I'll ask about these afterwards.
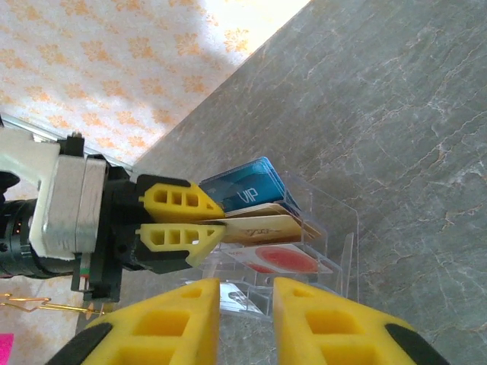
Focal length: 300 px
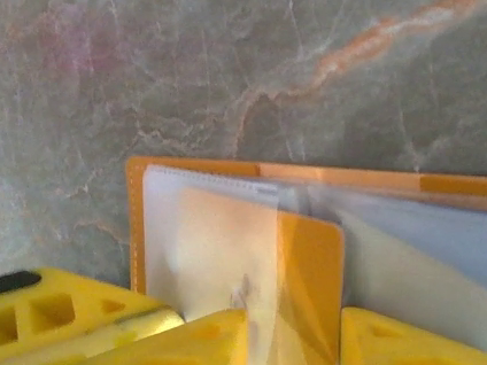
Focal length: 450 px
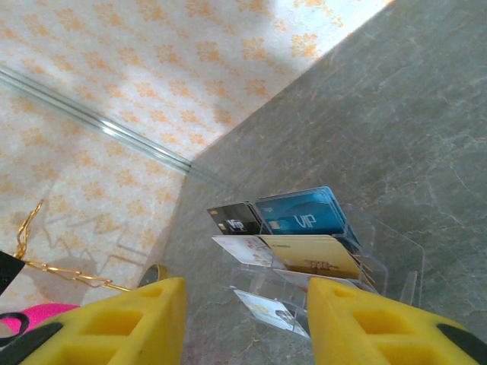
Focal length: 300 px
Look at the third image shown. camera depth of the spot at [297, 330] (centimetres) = 30.5
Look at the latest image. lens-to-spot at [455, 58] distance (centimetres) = 30.1
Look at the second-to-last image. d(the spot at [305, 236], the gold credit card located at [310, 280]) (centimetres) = 0.9
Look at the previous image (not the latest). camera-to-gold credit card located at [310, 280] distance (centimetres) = 9.4
